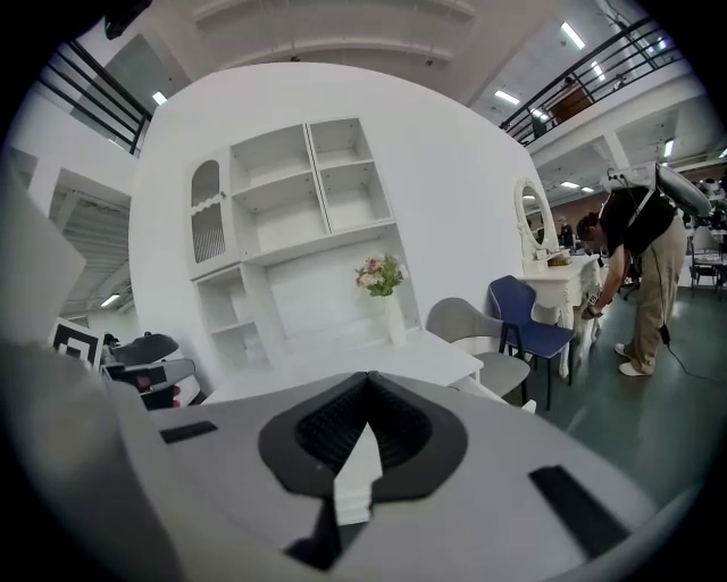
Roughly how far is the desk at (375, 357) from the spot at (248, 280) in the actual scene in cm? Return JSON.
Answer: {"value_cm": 62.2}
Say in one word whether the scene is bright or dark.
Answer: Bright
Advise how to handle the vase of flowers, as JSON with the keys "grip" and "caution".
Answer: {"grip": "hold the vase gently around its body and keep it upright", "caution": "avoid crushing the flowers or tipping the vase"}
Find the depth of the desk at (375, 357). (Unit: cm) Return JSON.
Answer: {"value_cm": 63.0}
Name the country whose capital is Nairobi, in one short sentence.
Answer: Nairobi is the capital of Kenya.
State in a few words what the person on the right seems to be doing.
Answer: Bending over at a white dressing table
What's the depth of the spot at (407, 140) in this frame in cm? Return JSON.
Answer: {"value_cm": 94.4}
